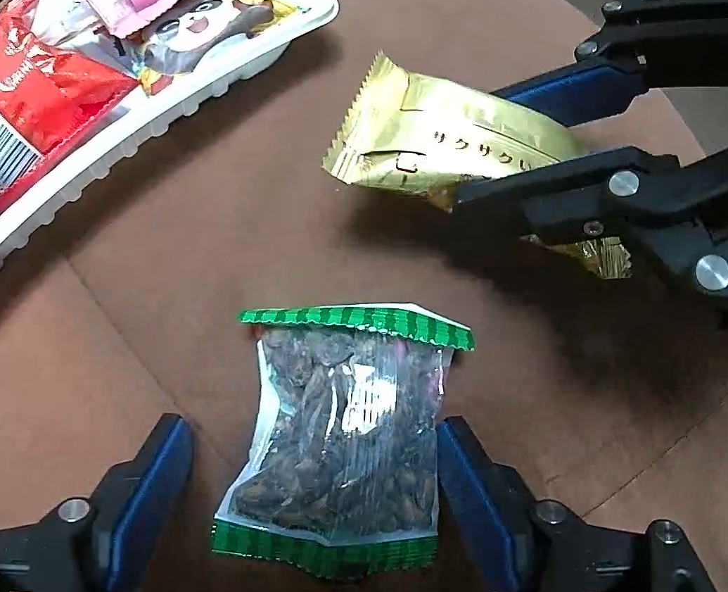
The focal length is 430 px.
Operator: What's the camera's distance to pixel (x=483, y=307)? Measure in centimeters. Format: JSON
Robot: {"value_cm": 14.5}
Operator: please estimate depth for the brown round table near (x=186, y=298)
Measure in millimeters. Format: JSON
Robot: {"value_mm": 136}
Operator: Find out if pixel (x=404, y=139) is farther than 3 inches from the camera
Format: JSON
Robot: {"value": true}
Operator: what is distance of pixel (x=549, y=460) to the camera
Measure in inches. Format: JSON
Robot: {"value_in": 5.1}
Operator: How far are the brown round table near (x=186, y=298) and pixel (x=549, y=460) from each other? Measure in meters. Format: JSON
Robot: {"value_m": 0.135}
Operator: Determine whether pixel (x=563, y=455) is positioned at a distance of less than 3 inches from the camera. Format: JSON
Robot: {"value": false}
